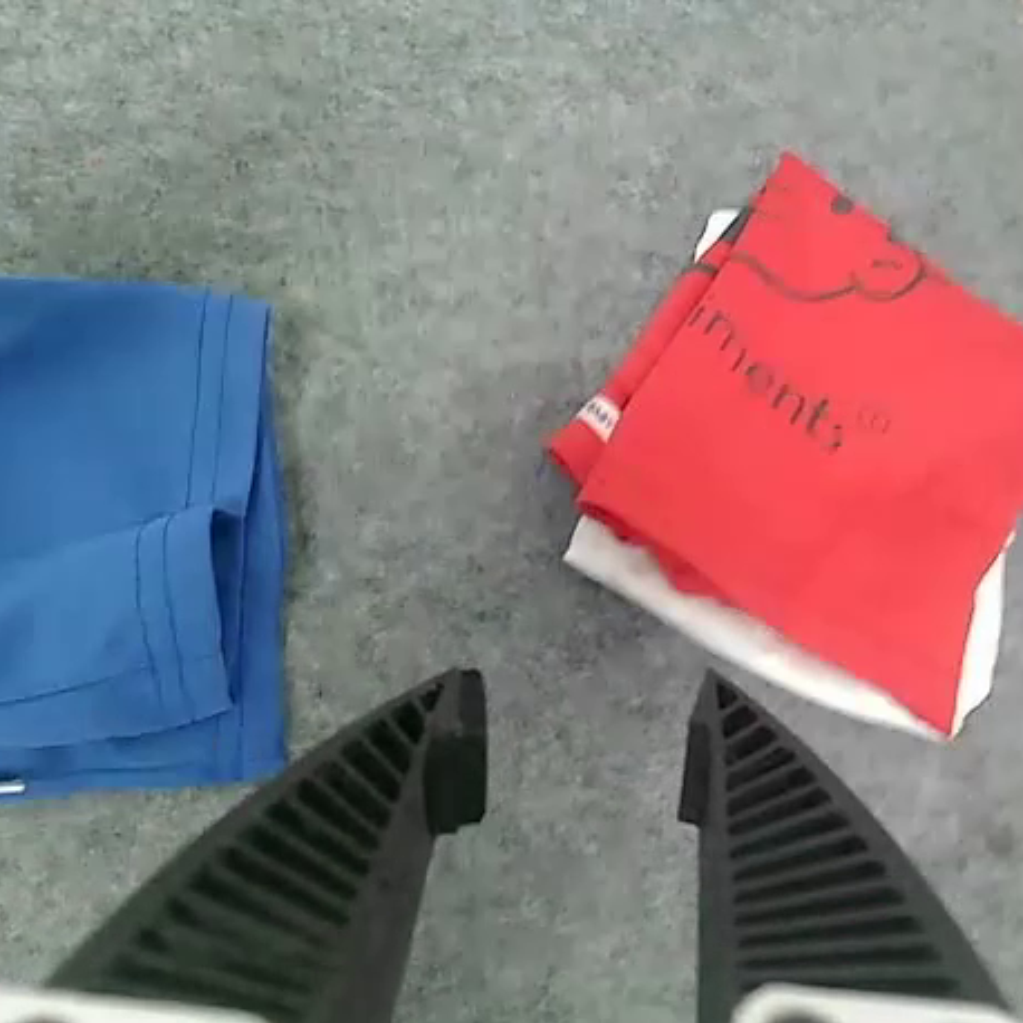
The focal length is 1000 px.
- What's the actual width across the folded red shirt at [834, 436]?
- 145 mm.
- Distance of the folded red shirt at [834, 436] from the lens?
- 356 mm.
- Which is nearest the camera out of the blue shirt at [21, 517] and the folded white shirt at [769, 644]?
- The blue shirt.
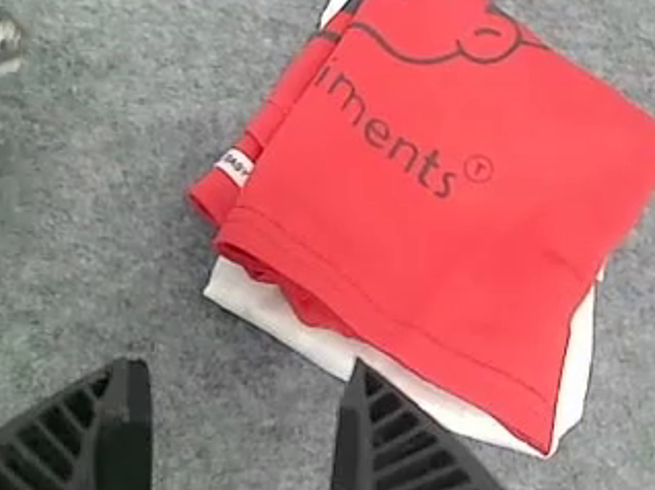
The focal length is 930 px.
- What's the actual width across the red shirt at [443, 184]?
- 169 mm.
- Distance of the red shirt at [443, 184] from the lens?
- 370 mm.
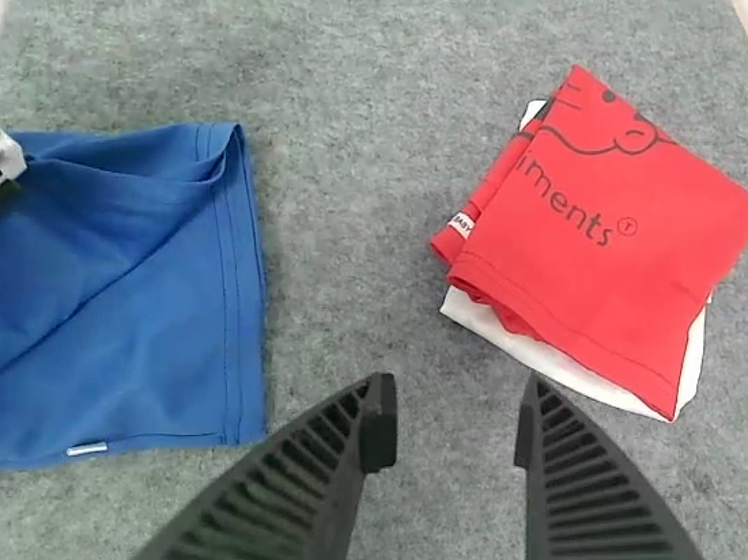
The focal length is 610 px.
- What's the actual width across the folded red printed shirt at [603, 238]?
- 169 mm.
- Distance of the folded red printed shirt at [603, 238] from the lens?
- 358 mm.
